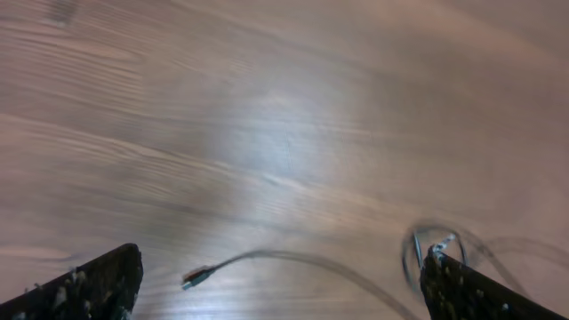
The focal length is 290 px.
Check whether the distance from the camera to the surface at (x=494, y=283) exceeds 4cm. yes
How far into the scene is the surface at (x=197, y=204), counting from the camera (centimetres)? about 42.1cm
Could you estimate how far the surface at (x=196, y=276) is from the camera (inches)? about 16.6in
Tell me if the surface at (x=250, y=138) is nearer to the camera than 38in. yes
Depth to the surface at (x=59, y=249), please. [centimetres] about 38.1cm
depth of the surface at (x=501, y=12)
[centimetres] about 54.3cm
